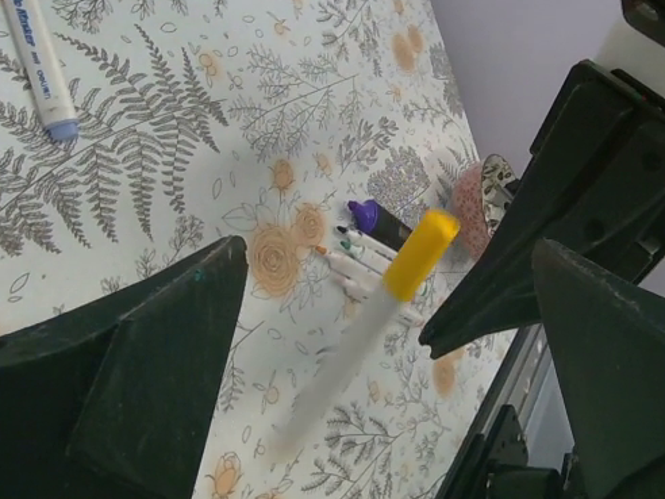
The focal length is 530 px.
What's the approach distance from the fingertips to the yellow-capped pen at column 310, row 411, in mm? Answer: approximately 18 mm
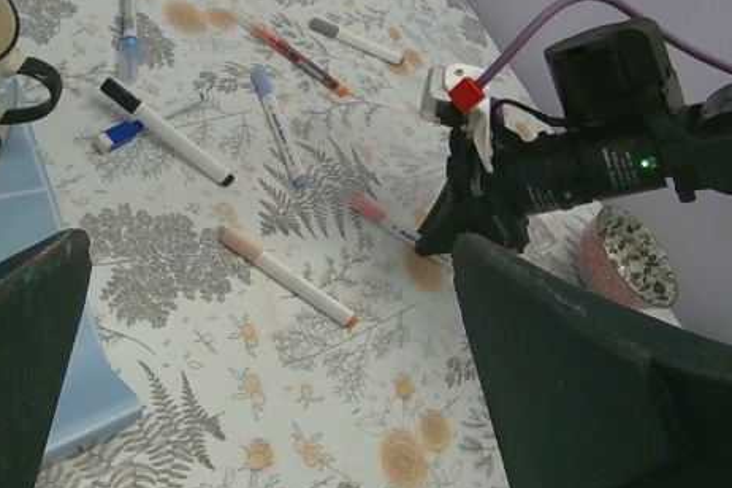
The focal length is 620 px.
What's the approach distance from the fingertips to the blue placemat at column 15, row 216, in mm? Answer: approximately 144 mm
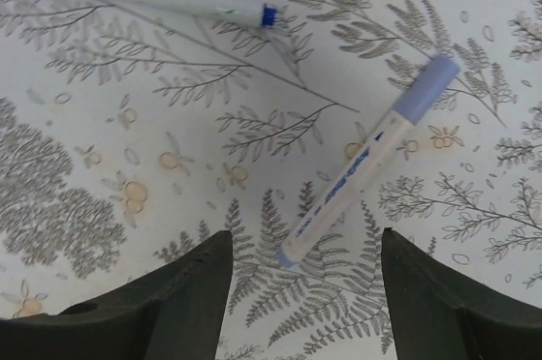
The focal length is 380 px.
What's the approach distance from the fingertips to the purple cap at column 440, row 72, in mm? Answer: approximately 65 mm
